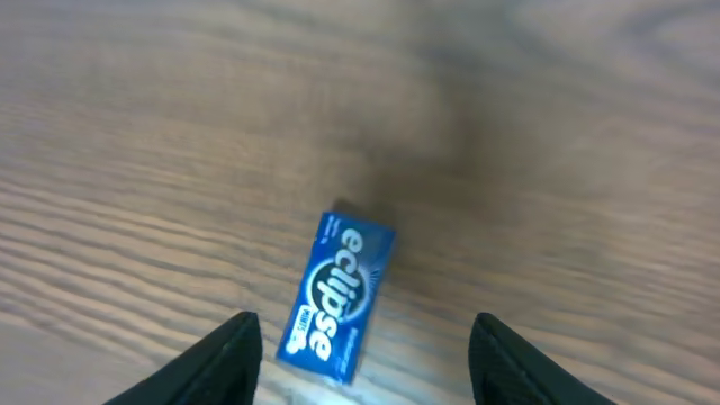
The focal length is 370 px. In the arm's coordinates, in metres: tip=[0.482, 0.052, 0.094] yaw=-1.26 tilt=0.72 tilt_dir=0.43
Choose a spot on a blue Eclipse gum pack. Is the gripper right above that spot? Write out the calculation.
Blue Eclipse gum pack: pixel (321, 343)
Spot straight below the gripper: (379, 315)
Gap right in the picture ~ -0.026 m
Gap up in the picture ~ -0.013 m
Picture right, in the arm's axes = (cos(yaw), sin(yaw)) = (cos(-1.26), sin(-1.26)) = (0.306, -0.952)
Picture up, in the arm's axes = (-sin(yaw), cos(yaw)) = (0.952, 0.306)
Move = gap right * picture right + gap up * picture up = -0.026 * (0.306, -0.952) + (-0.013) * (0.952, 0.306) = (-0.020, 0.021) m
New position = tip + move = (0.482, 0.052) + (-0.020, 0.021) = (0.462, 0.073) m
Length of the move = sqrt((-0.020)**2 + 0.021**2) = 0.029 m
Lined up (within 0.02 m)? 0.029 >= 0.02, so no
